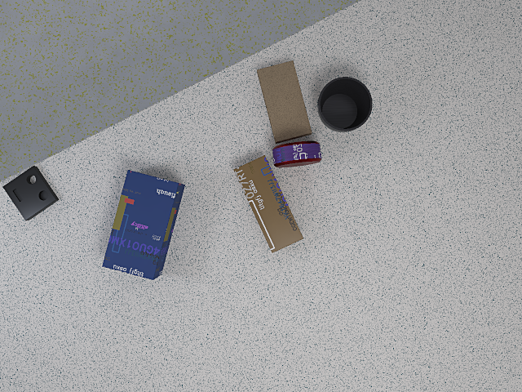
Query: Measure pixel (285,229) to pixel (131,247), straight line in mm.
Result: 266
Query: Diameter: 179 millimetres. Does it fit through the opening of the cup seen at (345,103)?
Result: No.
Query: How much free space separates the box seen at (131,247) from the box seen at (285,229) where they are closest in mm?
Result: 95
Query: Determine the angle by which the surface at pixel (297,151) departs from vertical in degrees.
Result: 88
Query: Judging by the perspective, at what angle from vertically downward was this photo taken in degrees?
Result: 2
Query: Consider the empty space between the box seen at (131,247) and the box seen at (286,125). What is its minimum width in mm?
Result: 183
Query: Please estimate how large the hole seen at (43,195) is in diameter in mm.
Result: 18
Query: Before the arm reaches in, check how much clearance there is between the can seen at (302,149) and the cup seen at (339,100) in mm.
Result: 31
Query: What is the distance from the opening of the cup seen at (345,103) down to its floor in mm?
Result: 65
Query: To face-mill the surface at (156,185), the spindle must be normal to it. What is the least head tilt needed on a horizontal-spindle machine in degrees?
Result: 90
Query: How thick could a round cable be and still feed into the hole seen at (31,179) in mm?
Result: 17
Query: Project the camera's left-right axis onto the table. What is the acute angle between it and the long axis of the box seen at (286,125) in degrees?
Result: 75
